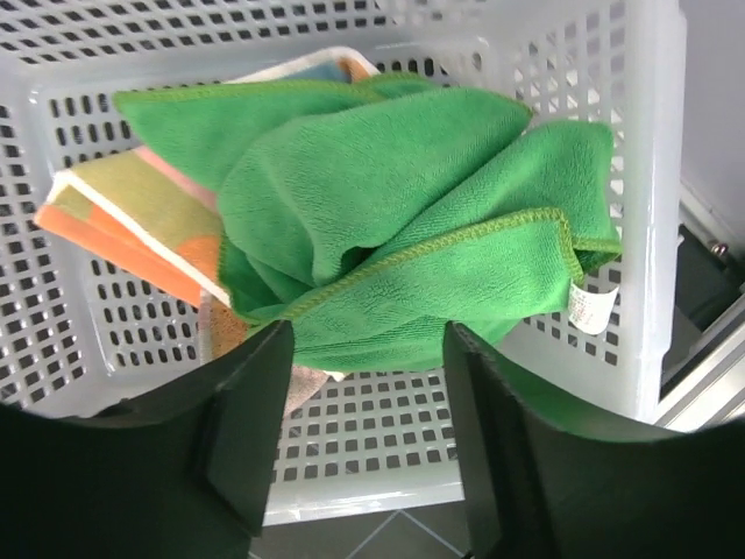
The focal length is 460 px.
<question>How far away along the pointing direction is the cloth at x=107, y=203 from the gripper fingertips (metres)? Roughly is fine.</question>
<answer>0.11 metres.</answer>
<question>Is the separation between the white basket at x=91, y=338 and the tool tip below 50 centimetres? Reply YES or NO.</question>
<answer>YES.</answer>
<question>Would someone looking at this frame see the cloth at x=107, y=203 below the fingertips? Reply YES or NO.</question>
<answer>NO.</answer>
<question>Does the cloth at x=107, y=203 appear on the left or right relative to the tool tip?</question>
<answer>Left.</answer>
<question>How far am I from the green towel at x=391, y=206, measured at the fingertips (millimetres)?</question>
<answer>66 millimetres.</answer>
